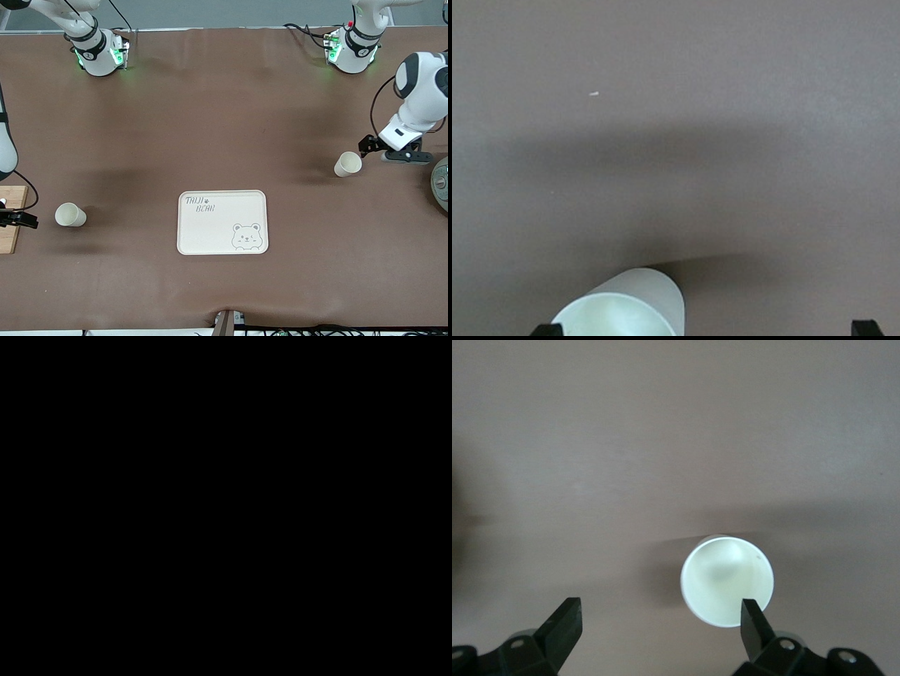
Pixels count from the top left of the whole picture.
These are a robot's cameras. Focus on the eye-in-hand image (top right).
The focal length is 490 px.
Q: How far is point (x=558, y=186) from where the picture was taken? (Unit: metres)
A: ~0.346 m.
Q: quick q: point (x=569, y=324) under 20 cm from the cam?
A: No.
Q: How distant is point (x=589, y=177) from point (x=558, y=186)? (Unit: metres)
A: ~0.023 m.
